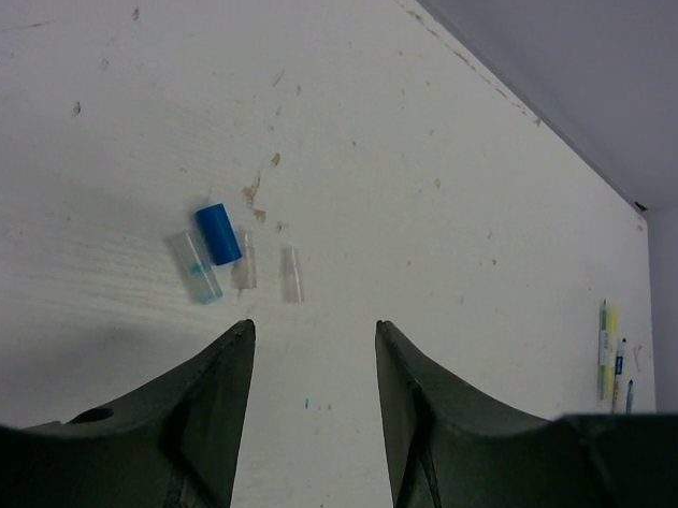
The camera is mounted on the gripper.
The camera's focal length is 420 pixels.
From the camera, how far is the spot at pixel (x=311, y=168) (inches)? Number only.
10.9
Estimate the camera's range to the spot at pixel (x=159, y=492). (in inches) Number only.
2.5
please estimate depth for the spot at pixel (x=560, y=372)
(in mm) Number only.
482
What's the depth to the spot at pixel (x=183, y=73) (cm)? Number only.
22.8
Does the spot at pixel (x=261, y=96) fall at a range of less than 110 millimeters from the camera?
No
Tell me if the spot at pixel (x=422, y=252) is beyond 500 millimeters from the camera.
No
